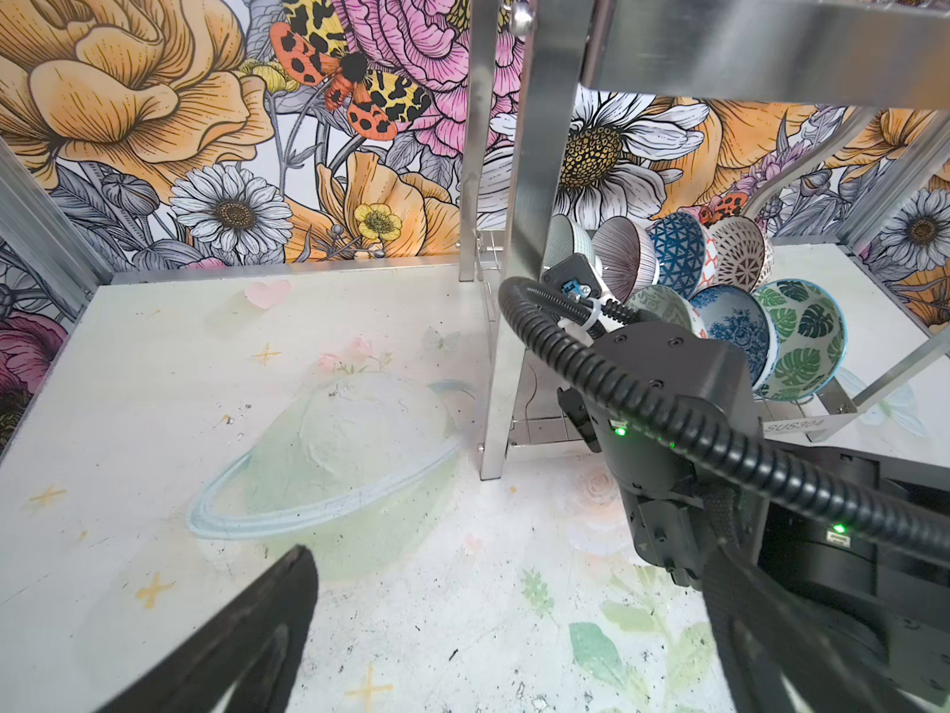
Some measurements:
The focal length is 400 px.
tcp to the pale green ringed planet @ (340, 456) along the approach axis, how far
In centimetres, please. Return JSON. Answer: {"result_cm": 24.5}
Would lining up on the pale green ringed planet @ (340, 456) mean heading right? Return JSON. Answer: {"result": false}
